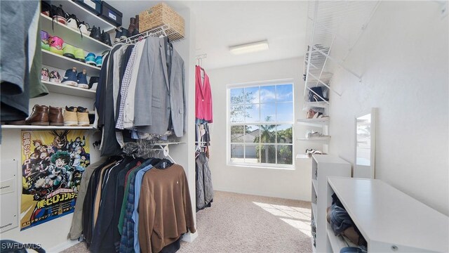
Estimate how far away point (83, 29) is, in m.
1.715
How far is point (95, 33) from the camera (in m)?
1.836
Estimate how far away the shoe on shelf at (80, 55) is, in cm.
169.2
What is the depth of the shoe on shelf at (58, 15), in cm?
153.3
